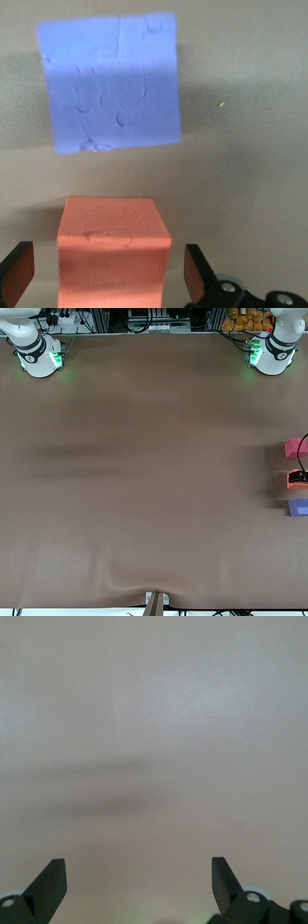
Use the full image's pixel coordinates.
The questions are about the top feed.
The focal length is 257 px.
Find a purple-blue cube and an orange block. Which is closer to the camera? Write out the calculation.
Purple-blue cube: pixel (110, 83), depth ≈ 11.6 cm
Orange block: pixel (110, 255), depth ≈ 13.8 cm
Compare the depths: 11.6 < 13.8
Closer to the camera: purple-blue cube
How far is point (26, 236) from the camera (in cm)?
19.2
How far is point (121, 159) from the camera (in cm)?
18.6
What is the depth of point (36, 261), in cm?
19.8
